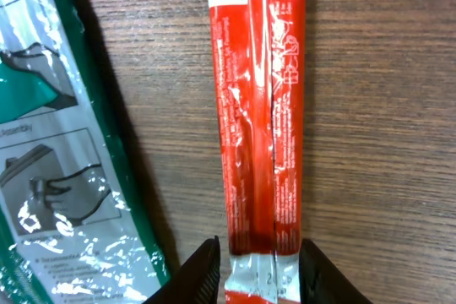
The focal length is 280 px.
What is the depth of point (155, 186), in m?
0.117
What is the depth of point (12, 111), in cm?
10.6
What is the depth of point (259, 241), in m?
0.097
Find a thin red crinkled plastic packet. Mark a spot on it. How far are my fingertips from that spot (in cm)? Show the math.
Where the fingertips would meet: at (258, 251), depth ≈ 9.5 cm
Thin red crinkled plastic packet: at (257, 25), depth ≈ 8.0 cm
Forward = object depth − fingertip depth = 8.0 − 9.5 = -1.5 cm
Right of the fingertips ≈ 0.0 cm
Down from the fingertips ≈ -7.1 cm
Straight-line distance = √(forward² + right² + down²) = √((-1.5)² + 0.0² + (-7.1)²) = 7.3 cm
